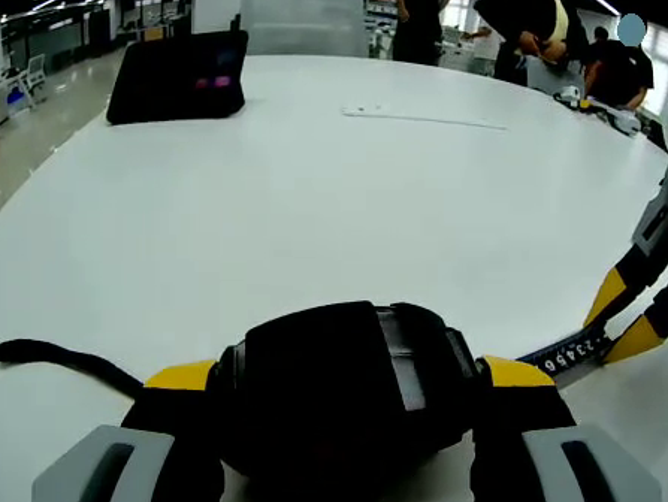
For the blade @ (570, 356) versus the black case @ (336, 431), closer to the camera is the black case.
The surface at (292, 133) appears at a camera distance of 37 centimetres.
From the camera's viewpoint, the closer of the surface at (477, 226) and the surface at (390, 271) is the surface at (390, 271).
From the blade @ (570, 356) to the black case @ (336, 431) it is 16 centimetres.
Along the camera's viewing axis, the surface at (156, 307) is 17 centimetres out.
